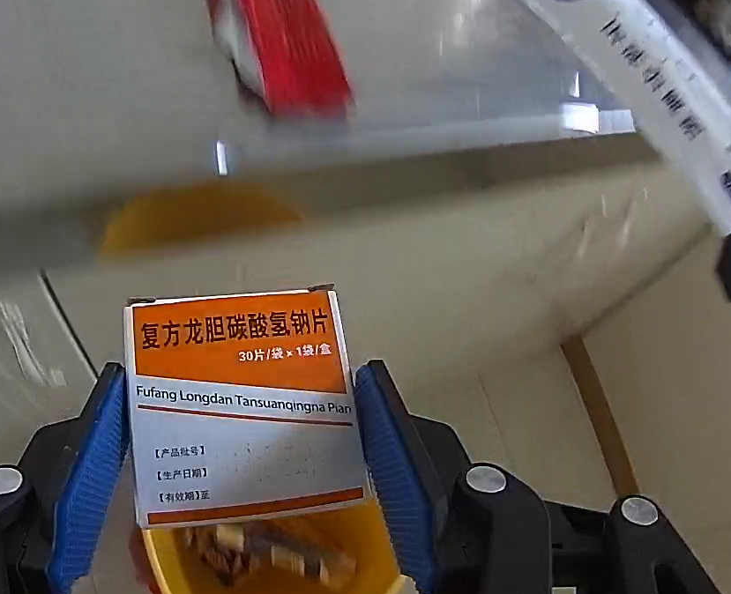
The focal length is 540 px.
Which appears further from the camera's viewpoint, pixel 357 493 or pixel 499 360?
pixel 499 360

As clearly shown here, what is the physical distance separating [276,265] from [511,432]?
0.850m

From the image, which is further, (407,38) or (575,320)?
(575,320)

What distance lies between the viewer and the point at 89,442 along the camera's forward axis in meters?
0.080

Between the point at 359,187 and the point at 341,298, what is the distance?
15.6cm

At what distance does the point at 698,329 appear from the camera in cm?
80.8

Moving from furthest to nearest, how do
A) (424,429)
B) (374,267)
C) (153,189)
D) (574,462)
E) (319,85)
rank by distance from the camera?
(574,462) → (374,267) → (319,85) → (153,189) → (424,429)

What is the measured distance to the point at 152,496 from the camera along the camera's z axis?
96 mm

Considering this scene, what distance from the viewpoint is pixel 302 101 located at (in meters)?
0.199

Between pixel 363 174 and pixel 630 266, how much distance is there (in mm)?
570

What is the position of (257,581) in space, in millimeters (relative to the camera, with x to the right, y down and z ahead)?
(-101, 316, 531)

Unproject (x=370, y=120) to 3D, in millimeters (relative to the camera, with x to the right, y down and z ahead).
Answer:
(4, -71, 213)

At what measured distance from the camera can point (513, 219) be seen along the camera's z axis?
0.355 m

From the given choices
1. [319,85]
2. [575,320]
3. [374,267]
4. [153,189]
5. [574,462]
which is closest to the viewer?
[153,189]

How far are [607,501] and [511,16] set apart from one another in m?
1.033

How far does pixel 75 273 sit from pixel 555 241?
36.4 cm

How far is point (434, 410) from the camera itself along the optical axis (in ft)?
3.271

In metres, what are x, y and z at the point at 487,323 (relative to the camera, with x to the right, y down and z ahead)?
(0.141, 0.032, 0.614)

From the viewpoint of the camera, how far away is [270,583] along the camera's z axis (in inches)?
20.54

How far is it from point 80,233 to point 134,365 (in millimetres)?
106

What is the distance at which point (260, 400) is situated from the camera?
0.109m

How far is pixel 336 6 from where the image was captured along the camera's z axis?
24.7 cm

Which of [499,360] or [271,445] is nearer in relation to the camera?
[271,445]
